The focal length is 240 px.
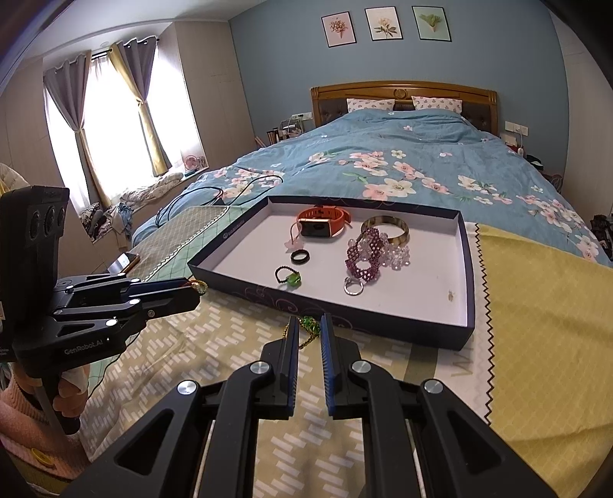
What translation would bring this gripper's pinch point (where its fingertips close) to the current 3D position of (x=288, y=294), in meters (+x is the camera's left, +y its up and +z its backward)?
(0.017, 0.013, -0.067)

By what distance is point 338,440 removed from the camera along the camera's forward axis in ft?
0.401

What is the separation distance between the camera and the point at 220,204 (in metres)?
0.771

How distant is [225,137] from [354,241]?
2695 mm

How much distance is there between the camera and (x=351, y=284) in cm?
23.3

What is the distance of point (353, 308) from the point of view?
172 mm

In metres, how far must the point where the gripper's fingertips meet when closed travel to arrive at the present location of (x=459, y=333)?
0.110

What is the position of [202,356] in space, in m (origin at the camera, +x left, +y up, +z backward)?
(0.098, -0.084, -0.192)

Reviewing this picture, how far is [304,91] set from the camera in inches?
79.96

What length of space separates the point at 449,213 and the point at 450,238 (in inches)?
1.30

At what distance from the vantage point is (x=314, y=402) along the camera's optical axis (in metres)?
0.148

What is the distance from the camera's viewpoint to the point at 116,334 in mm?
94

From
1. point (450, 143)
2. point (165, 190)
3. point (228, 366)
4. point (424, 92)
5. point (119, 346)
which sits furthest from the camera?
point (165, 190)

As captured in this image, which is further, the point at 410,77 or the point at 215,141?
the point at 215,141

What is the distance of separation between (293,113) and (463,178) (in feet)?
7.432

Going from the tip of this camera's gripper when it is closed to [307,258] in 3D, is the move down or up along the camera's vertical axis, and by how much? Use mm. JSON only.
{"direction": "up", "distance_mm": 45}

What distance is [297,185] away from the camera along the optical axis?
1.997ft

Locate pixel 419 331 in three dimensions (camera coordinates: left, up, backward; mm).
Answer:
(-83, -50, -157)

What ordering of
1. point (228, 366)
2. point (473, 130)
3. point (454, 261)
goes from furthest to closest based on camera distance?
point (473, 130)
point (454, 261)
point (228, 366)

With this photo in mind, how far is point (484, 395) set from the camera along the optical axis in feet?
0.381

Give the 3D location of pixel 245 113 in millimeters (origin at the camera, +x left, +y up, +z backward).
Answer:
(785, 1903, -2423)

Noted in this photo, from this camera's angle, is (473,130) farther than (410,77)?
No

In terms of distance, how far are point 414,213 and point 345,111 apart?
214.4 centimetres

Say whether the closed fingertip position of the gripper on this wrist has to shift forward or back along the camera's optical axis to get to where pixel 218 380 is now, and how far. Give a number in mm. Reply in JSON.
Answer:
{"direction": "forward", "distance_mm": 41}

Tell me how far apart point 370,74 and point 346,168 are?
188.1cm

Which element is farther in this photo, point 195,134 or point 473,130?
point 195,134

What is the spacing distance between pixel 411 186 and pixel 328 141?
2.065 ft
